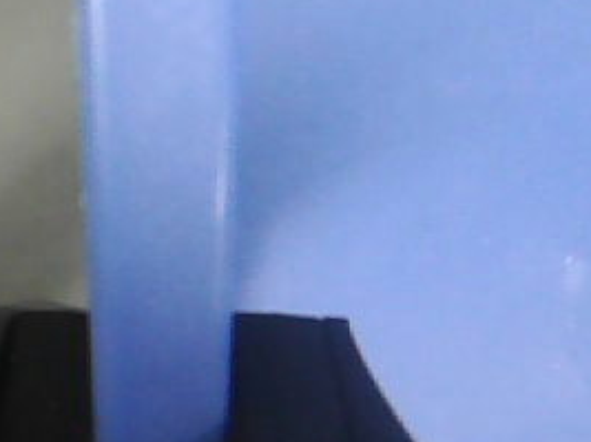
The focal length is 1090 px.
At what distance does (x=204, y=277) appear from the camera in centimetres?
8.8

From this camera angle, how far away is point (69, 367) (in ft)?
0.324

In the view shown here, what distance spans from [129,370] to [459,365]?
0.402 feet

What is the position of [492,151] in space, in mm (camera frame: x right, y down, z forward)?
(31, -11, 180)

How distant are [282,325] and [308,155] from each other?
6.8 centimetres

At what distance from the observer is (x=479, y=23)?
166 mm

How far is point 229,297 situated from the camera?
90 mm

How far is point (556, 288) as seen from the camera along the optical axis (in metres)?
0.197

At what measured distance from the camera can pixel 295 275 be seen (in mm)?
186

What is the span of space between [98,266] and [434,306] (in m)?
0.115

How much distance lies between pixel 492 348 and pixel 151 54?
136 millimetres

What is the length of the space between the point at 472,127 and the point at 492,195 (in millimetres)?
14

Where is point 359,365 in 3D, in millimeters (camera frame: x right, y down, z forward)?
(6, 13, 103)

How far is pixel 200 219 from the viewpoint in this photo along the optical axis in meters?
0.086

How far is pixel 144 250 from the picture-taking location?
0.086 meters

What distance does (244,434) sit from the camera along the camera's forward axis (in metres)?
0.090

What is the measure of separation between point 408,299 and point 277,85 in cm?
4.9

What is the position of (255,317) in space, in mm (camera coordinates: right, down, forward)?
(-4, 9, 107)
